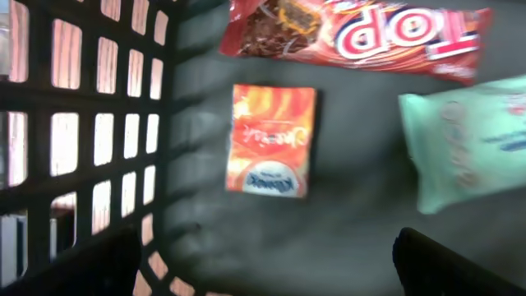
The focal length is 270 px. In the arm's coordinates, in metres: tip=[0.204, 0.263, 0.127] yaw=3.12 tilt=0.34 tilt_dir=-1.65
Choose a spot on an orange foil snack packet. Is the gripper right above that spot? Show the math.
Orange foil snack packet: pixel (273, 110)
Going straight down, the gripper lands at: (260, 186)
Offset right in the picture ≈ 0.007 m
Offset up in the picture ≈ 0.049 m
Picture right, in the arm's axes = (cos(yaw), sin(yaw)) = (cos(3.12), sin(3.12)) = (-1.000, 0.022)
Picture up, in the arm's axes = (-sin(yaw), cos(yaw)) = (-0.022, -1.000)
Move = offset right * picture right + offset up * picture up = 0.007 * (-1.000, 0.022) + 0.049 * (-0.022, -1.000) = (-0.008, -0.049) m
Target = tip + move = (0.204, 0.263) + (-0.008, -0.049) = (0.196, 0.214) m
Distance to move = sqrt((-0.008)^2 + (-0.049)^2) = 0.050 m
Lined up (within 0.02 m)? 0.050 >= 0.02, so no
